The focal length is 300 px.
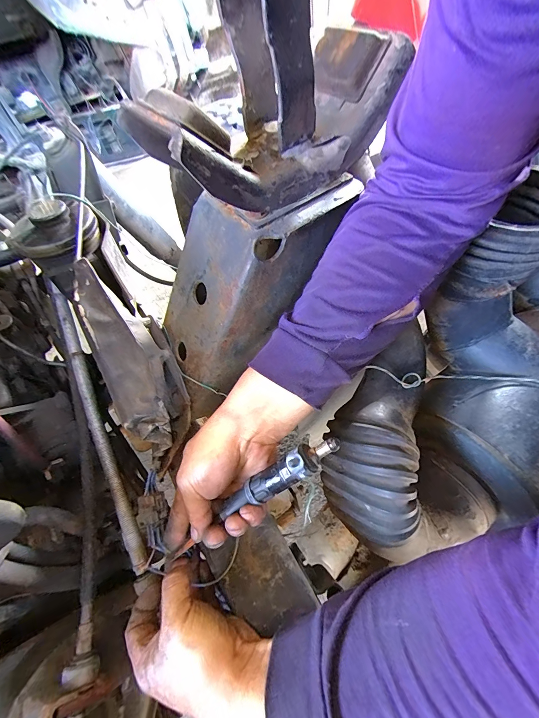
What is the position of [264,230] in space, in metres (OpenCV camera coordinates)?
(-0.004, -0.111, 0.257)

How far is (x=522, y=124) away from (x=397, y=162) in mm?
78

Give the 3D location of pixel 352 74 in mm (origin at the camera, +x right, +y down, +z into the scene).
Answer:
(66, -227, 239)

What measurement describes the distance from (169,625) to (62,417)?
295 millimetres

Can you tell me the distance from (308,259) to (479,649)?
0.309 metres

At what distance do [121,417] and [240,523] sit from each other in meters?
0.164

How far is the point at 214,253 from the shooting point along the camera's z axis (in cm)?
28.9

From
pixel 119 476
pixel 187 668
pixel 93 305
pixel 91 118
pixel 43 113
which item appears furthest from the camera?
pixel 91 118

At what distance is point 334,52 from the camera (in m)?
0.244

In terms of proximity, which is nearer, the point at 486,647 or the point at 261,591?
the point at 486,647

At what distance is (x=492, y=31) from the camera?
0.162 m

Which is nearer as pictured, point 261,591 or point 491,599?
point 491,599

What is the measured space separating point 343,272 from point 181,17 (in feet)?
3.377

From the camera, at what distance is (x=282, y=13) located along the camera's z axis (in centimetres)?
18.3

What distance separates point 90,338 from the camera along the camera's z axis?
1.088ft

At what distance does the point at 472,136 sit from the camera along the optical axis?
19.8cm

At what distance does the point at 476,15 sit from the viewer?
16.1 centimetres

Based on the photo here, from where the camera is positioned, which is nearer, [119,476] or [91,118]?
[119,476]

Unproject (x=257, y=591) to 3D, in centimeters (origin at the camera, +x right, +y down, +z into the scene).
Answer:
(-1.1, 22.1, 28.5)

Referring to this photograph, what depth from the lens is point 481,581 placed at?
0.620ft

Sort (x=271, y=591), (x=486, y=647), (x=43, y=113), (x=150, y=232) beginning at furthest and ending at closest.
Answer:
(x=43, y=113) > (x=150, y=232) > (x=271, y=591) > (x=486, y=647)

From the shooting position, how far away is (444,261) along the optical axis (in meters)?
0.261

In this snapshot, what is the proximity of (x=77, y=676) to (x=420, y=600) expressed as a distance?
0.297 metres
